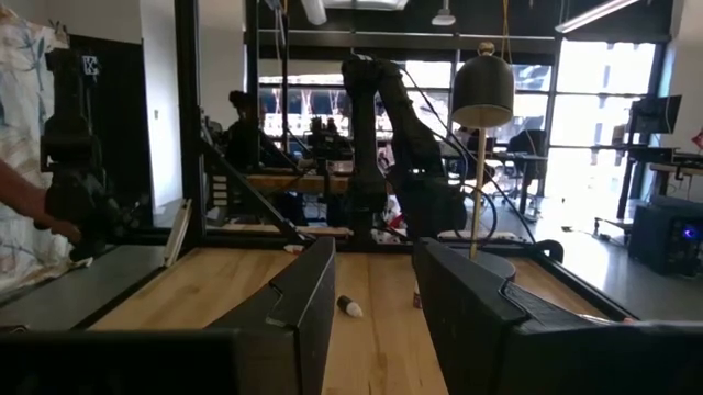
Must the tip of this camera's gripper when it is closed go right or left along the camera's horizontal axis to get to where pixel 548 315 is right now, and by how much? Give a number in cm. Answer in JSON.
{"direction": "right", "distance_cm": 2.4}

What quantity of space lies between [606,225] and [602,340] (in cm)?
468.3

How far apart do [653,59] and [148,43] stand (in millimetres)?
5917

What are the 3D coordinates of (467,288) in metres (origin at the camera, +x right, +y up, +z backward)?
(0.024, -0.018, -0.072)

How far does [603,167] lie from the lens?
448.1 cm

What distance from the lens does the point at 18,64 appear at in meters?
2.594

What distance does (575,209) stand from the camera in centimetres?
451.0

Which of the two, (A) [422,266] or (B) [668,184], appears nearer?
(A) [422,266]

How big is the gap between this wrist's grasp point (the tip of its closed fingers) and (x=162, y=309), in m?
0.514

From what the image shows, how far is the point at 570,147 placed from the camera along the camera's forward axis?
4659mm

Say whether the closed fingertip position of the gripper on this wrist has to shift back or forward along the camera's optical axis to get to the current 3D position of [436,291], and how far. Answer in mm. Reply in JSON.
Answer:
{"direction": "back", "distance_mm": 21}

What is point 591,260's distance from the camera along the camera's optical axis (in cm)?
321.9

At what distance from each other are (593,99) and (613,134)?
669 millimetres

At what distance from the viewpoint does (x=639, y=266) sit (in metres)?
3.094

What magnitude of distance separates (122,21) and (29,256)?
2.132 meters

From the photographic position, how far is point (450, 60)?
4.964 meters

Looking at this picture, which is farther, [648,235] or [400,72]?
[648,235]

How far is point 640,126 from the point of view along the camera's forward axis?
3897mm

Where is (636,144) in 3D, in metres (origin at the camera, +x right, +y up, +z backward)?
(3.170, 0.579, -3.917)

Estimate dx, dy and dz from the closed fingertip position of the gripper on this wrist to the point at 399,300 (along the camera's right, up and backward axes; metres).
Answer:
(0.066, -0.145, -0.454)

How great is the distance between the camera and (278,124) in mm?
4404

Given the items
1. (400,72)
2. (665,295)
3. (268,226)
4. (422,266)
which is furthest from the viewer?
(665,295)

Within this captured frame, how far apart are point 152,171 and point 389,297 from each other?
355.1cm

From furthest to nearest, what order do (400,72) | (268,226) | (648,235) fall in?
1. (648,235)
2. (268,226)
3. (400,72)

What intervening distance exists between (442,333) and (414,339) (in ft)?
1.336

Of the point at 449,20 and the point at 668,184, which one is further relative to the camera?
the point at 449,20

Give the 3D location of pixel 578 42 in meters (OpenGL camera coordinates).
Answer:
(2.978, 2.019, -4.623)
